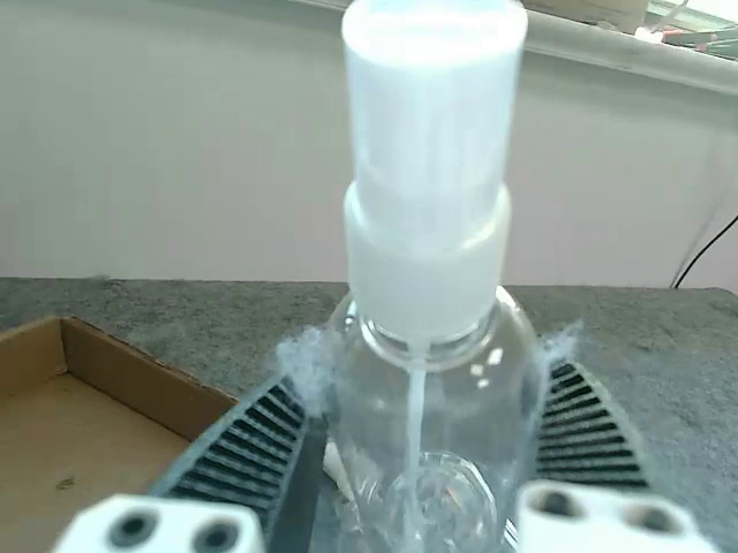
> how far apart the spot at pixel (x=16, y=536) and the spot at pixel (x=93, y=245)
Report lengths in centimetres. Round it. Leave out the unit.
25
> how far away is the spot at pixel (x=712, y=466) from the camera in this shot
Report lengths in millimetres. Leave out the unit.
361
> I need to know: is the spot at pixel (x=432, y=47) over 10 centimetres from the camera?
No.
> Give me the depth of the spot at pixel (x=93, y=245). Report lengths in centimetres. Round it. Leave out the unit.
43
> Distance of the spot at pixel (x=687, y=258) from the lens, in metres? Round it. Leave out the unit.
0.64
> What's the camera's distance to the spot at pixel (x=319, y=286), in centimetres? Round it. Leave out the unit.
50
